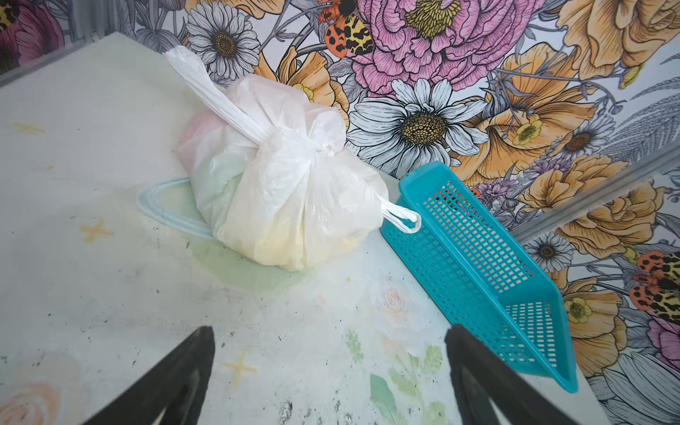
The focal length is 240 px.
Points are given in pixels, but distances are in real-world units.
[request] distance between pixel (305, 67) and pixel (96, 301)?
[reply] 0.454 meters
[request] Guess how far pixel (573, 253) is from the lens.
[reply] 0.705 meters
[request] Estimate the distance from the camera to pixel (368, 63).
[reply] 0.470 meters
